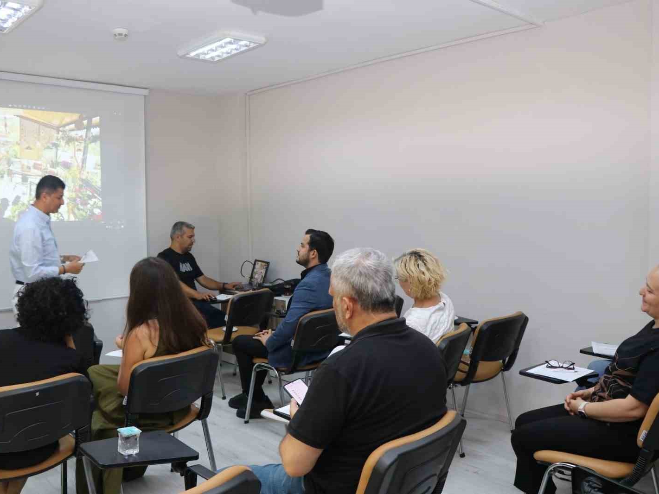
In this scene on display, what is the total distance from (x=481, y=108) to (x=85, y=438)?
327 cm

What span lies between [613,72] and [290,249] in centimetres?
323

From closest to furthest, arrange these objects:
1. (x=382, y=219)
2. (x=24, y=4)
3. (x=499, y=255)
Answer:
(x=24, y=4)
(x=499, y=255)
(x=382, y=219)

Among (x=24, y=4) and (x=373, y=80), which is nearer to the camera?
(x=24, y=4)

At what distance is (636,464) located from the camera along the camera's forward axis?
235cm

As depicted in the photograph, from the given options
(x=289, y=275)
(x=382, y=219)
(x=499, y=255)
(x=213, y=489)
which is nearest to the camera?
(x=213, y=489)

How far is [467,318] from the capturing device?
4361mm

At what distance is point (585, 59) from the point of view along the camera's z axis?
3705 millimetres

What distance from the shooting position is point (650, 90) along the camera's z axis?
3.45m

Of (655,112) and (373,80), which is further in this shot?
(373,80)

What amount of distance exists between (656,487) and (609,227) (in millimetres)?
1575

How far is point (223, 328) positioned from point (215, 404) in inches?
29.0

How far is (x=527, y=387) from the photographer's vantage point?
13.4 feet

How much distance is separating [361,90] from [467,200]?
4.66 feet

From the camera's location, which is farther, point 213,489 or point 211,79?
point 211,79

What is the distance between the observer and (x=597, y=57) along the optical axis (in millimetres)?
3657

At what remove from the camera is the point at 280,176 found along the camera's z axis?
19.3ft

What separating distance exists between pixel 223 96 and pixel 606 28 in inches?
157

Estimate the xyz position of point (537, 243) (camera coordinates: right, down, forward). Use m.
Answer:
(1.39, -0.02, 3.98)

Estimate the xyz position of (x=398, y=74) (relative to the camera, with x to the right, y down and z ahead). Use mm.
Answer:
(548, -1379, 4747)

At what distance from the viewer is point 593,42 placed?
12.0 feet

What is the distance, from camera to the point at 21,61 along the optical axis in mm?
4715

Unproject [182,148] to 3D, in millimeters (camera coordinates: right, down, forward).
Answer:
(-1555, -1045, 6229)
